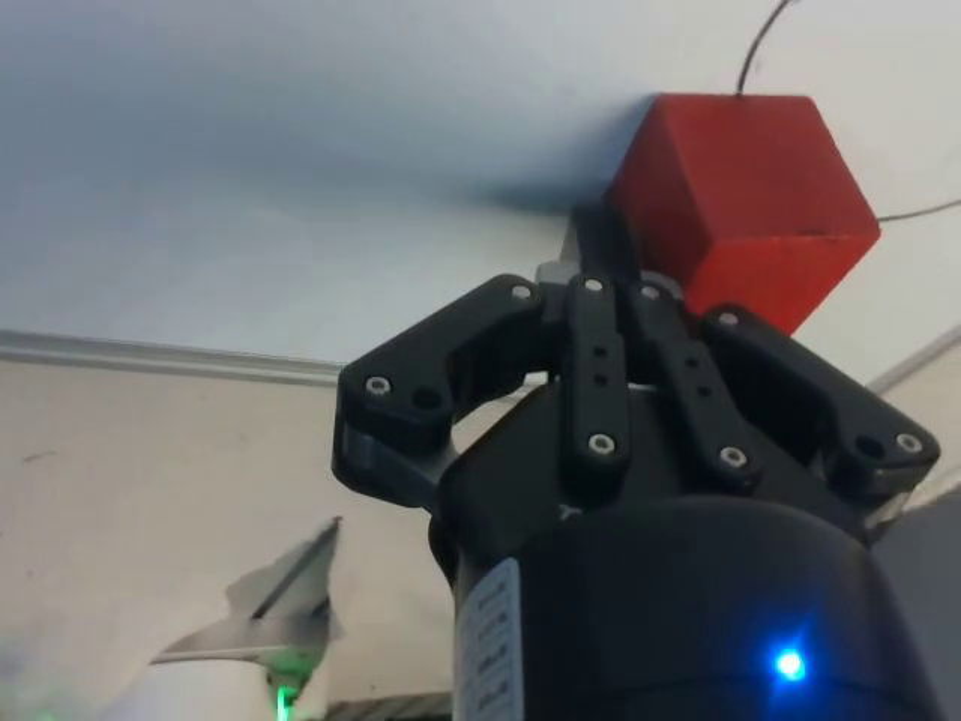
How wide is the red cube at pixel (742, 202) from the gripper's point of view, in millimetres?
About 68 mm across.
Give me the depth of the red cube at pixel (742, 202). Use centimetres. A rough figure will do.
About 21 cm from the camera.
